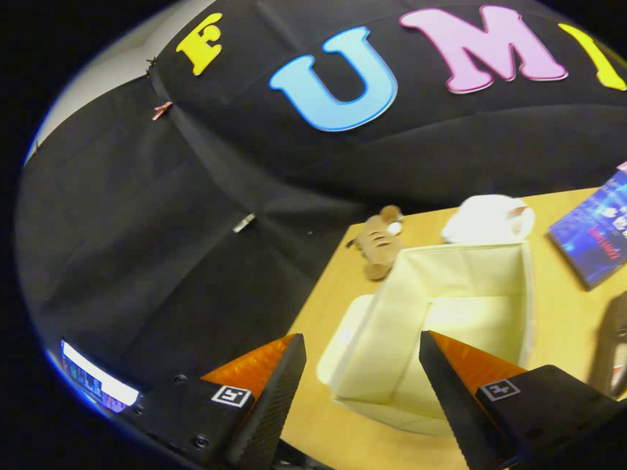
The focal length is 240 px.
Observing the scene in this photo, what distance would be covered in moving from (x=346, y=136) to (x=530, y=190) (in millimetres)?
575

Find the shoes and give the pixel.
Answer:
(625, 333)

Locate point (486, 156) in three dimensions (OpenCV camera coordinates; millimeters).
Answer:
(438, -247, 471)

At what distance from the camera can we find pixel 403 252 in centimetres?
34.5

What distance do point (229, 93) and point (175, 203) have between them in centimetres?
50.4

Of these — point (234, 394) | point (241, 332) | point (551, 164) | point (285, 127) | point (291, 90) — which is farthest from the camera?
point (241, 332)

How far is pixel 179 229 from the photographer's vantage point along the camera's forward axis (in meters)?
0.810

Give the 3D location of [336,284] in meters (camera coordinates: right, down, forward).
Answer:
(0.067, 0.171, 0.704)

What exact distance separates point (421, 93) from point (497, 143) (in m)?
0.244

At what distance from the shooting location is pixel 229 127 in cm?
78.3

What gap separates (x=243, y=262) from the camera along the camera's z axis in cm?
93.4

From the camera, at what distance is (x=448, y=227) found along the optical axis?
0.437 metres

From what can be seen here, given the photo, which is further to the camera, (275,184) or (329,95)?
(275,184)

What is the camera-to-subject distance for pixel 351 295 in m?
0.612

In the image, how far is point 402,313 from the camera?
0.334m

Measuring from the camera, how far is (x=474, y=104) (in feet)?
1.279

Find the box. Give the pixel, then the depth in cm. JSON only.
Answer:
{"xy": [458, 290], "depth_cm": 34.9}

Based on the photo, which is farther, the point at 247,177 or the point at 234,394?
the point at 247,177

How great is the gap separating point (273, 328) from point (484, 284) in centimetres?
85.2
